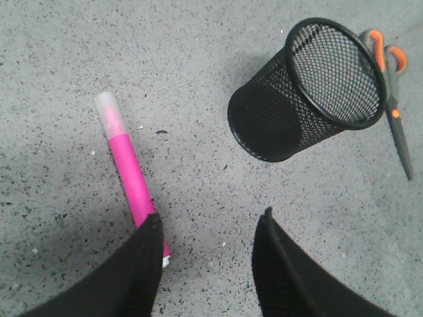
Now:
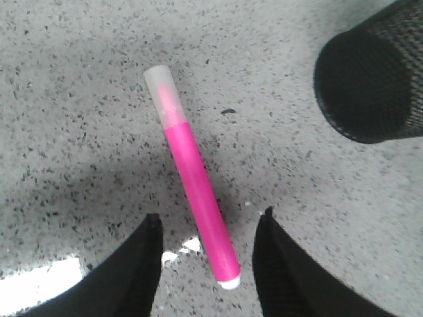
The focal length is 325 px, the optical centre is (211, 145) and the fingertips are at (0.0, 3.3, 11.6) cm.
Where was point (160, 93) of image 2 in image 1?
[106, 112]
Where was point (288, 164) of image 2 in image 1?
[209, 174]
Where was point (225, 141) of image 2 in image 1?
[159, 154]
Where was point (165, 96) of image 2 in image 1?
[110, 114]
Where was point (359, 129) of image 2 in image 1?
[263, 150]
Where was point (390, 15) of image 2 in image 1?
[271, 73]
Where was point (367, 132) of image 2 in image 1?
[268, 153]
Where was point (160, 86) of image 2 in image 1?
[106, 106]
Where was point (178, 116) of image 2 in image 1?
[120, 128]
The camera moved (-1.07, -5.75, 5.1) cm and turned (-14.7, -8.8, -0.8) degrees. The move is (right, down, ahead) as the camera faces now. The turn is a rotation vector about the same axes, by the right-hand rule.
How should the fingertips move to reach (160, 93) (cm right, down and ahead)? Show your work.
Match in image 1: (106, 112)
Lens distortion: small
Corrected for the turn = (106, 112) rotated by (14.7, 8.8, 0.8) degrees = (156, 25)
Shift in y = 25 − 93 = -68 px
Pixels from centre = 25 − 145 = -120 px
Depth = (focal length × move down − pixels from centre × move ahead) / shift = (325 × (-5.75) − (-120) × 5.1) / (-68) = (-1868.75 − (-612)) / (-68) = -1256.75 / (-68) = 18.5 cm
Right of the camera = (x − centre x) × depth / focal length = (160 − 211) × 18.5 / 325 = -2.9 cm
Down from the camera = (y − centre y) × depth / focal length = (93 − 145) × 18.5 / 325 = -3.0 cm
From the fingertips = (right, down, depth) − fingertips = (-2.9, -3.0, 18.5) − (0.0, 3.3, 11.6) = (-2.9, -6.3, 6.9) cm
Is that point where the fingertips would close? no
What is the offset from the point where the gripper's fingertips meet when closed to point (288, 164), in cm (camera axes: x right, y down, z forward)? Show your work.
Match in image 1: (209, 174)
Lens distortion: small
Corrected for the turn = (209, 174) rotated by (14.7, 8.8, 0.8) degrees = (260, 90)
Shift in y = 90 − 164 = -74 px
Pixels from centre = 90 − 145 = -55 px
Depth = (focal length × move down − pixels from centre × move ahead) / shift = (325 × (-5.75) − (-55) × 5.1) / (-74) = (-1868.75 − (-280.5)) / (-74) = -1588.25 / (-74) = 21.5 cm
Right of the camera = (x − centre x) × depth / focal length = (288 − 211) × 21.5 / 325 = 5.1 cm
Down from the camera = (y − centre y) × depth / focal length = (164 − 145) × 21.5 / 325 = 1.3 cm
From the fingertips = (right, down, depth) − fingertips = (5.1, 1.3, 21.5) − (0.0, 3.3, 11.6) = (5.1, -2.0, 9.9) cm
Is that point where the fingertips would close? no
